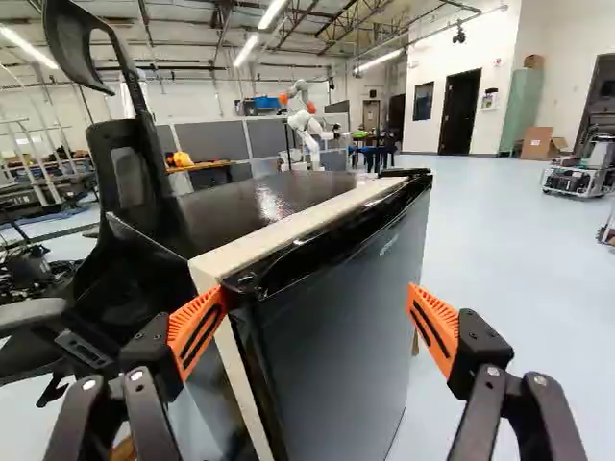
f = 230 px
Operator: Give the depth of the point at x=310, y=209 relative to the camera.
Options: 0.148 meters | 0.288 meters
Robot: 0.288 meters
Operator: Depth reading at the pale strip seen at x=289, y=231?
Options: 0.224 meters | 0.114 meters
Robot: 0.224 meters
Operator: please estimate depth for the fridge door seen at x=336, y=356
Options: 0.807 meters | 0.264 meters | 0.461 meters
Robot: 0.264 meters
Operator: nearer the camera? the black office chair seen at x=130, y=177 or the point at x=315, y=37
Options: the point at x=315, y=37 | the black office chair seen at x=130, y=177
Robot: the black office chair seen at x=130, y=177
